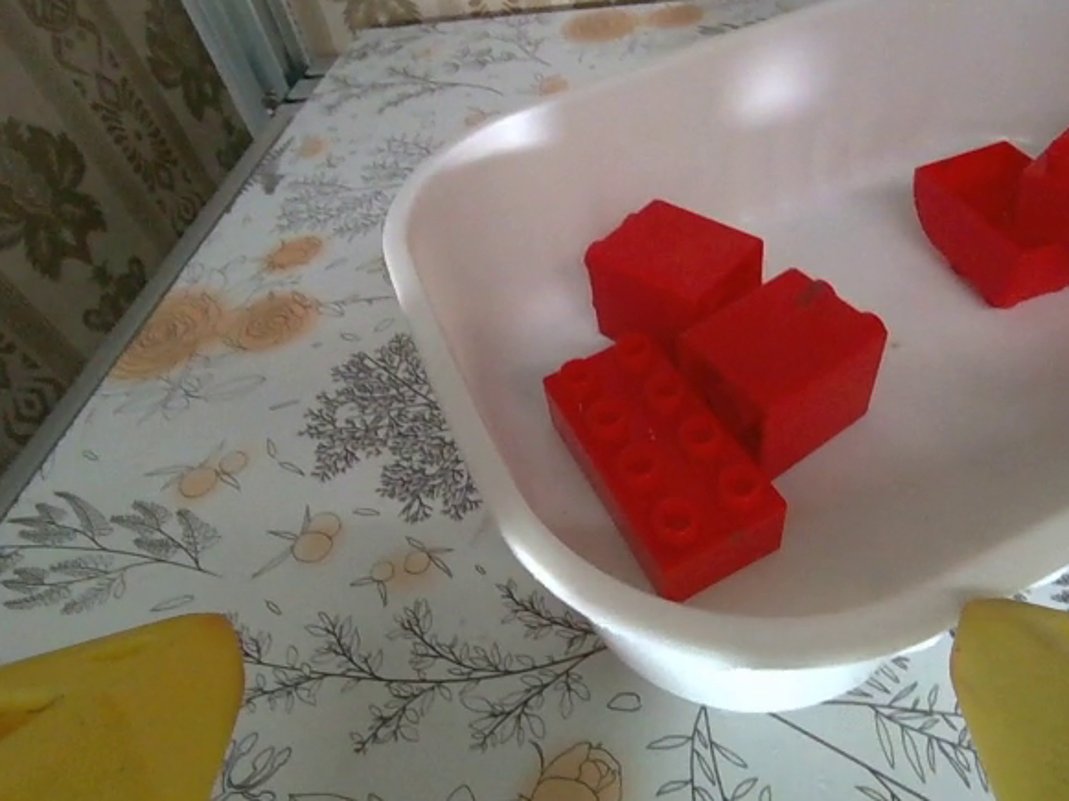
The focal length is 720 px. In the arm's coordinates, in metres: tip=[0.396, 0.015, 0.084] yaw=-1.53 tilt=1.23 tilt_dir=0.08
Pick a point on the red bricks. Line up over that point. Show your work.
Red bricks: pixel (703, 383)
Spot straight below the gripper: (634, 790)
Offset right in the picture ≈ 0.024 m
Offset up in the picture ≈ 0.082 m
Picture right, in the arm's axes = (cos(yaw), sin(yaw)) = (cos(-1.53), sin(-1.53)) = (0.041, -0.999)
Picture up, in the arm's axes = (-sin(yaw), cos(yaw)) = (0.999, 0.041)
Move = offset right × picture right + offset up × picture up = 0.024 × (0.041, -0.999) + 0.082 × (0.999, 0.041) = (0.083, -0.021) m
New position = tip + move = (0.396, 0.015) + (0.083, -0.021) = (0.479, -0.006) m
Distance to move = √(0.083² + (-0.021)²) = 0.086 m
Lined up to begin with (within 0.02 m)? 0.086 ≥ 0.02, so no
